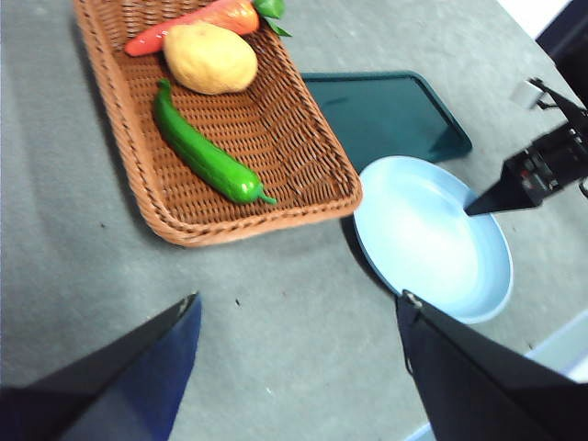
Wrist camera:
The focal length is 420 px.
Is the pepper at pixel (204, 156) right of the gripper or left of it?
Left
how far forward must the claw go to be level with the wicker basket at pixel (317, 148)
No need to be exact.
30 cm
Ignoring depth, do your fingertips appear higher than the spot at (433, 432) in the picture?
Yep
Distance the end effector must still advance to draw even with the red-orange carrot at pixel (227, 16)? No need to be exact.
35 cm
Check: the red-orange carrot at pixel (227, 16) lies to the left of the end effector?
Yep
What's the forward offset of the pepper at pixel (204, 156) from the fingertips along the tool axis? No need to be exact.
24 cm
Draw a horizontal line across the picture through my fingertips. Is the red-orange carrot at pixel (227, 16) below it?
Nope
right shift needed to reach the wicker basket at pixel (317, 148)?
Yep
